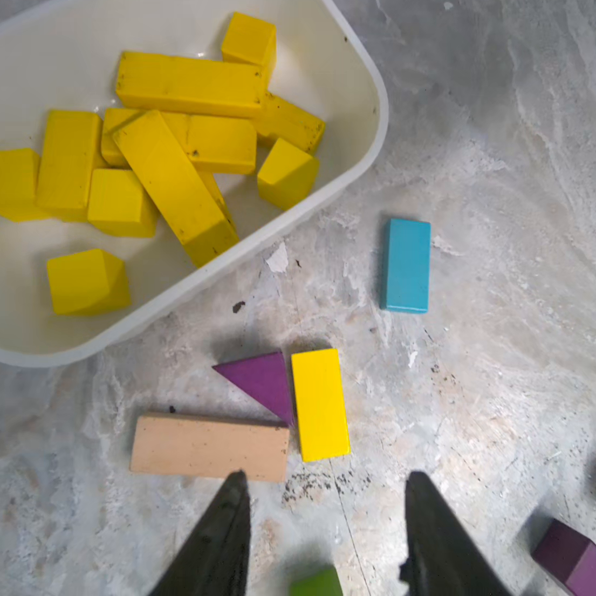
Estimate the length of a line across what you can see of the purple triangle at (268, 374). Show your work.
Physical span ≈ 2.8 cm
Edges: (252, 397), (283, 355)
Span in the image = √((283 - 252)² + (397 - 355)²) = 52 px
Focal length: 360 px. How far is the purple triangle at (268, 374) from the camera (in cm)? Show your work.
Distance = focal length · physical span / span in the image = 360 · 2.8 / 52 = 19.4 cm
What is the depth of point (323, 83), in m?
0.258
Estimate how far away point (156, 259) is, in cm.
24.1
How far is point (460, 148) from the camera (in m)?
0.283
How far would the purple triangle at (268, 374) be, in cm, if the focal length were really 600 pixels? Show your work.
Distance = focal length · physical span / span in the image = 600 · 2.8 / 52 = 32.3 cm
